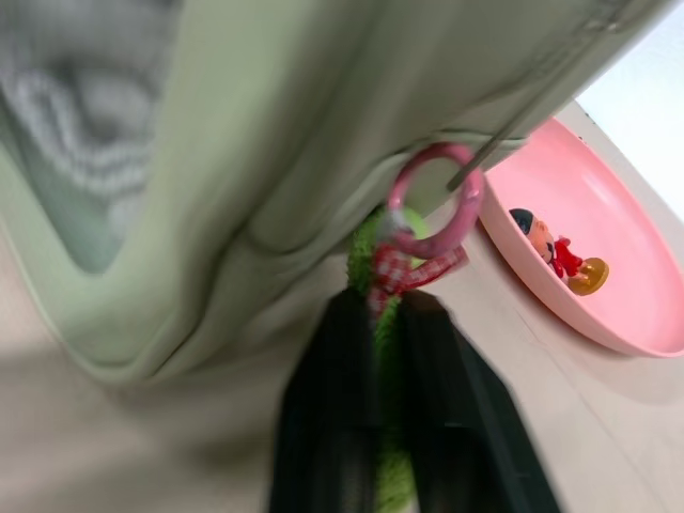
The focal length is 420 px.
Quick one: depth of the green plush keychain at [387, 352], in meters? approximately 0.078 meters
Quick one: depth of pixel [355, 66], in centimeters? approximately 6.7 centimeters
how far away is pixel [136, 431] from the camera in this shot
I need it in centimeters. approximately 10.0 centimeters
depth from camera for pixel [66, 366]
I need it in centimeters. approximately 9.9 centimeters
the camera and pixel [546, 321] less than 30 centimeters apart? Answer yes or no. yes
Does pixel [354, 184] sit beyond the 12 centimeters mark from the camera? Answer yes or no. no
